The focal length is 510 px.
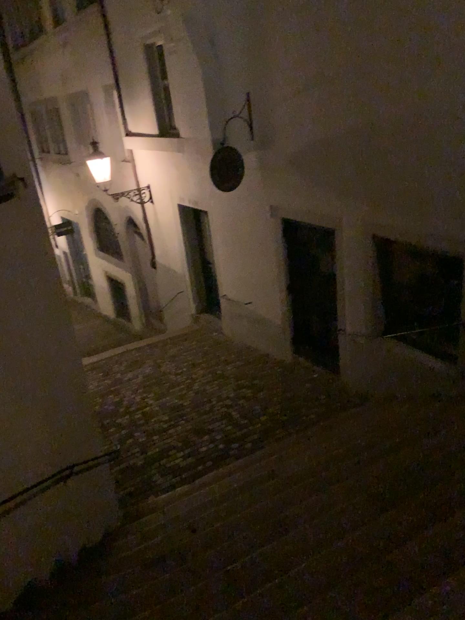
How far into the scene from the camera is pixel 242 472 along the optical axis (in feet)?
15.6

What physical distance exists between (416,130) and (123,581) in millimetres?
4305

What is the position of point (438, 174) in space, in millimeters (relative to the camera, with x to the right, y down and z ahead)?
(1884, -1173, 4660)

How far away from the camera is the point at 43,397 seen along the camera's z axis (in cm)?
362

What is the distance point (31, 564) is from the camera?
11.1ft

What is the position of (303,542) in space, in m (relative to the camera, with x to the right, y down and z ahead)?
(0.41, 1.37, 2.94)

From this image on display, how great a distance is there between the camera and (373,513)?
2.99m

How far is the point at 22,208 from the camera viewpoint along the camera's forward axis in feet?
11.4

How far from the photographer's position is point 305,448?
4.93 meters

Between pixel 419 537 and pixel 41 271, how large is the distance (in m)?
2.85

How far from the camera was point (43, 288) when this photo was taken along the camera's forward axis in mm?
3627

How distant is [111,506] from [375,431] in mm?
2485

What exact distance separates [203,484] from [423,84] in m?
4.06

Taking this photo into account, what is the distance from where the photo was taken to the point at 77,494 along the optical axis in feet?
13.1

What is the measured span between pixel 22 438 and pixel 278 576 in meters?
1.87

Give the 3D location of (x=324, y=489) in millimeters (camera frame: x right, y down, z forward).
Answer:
(674, 1345, 3703)

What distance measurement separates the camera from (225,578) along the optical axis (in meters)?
2.83
